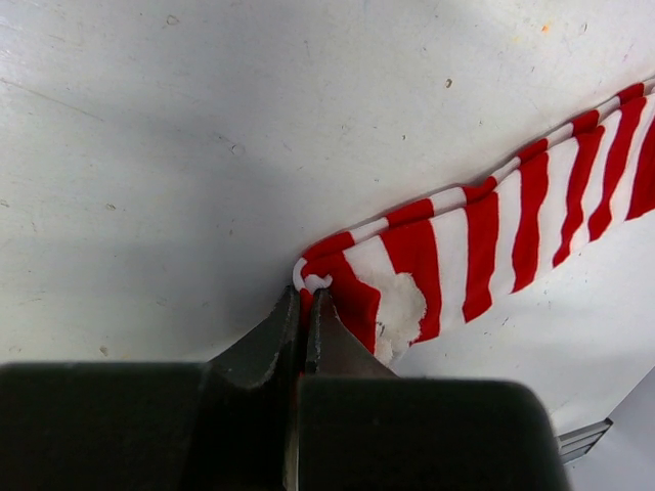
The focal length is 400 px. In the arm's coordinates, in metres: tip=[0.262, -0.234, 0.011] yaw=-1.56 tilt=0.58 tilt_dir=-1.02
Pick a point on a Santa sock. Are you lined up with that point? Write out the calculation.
Santa sock: pixel (415, 273)
Spot straight below the gripper: (303, 286)
Offset right in the image ≈ 0.042 m
Offset up in the image ≈ 0.000 m
Image right, in the arm's axes = (cos(yaw), sin(yaw)) = (cos(-1.56), sin(-1.56)) = (0.011, -1.000)
Image up, in the arm's axes = (-sin(yaw), cos(yaw)) = (1.000, 0.011)
Move = offset right * image right + offset up * image up = 0.042 * (0.011, -1.000) + 0.000 * (1.000, 0.011) = (0.000, -0.042) m
New position = tip + move = (0.262, -0.234) + (0.000, -0.042) = (0.262, -0.276) m
Distance to move = sqrt(0.000^2 + (-0.042)^2) = 0.042 m
Lined up (within 0.02 m)? 0.042 >= 0.02, so no
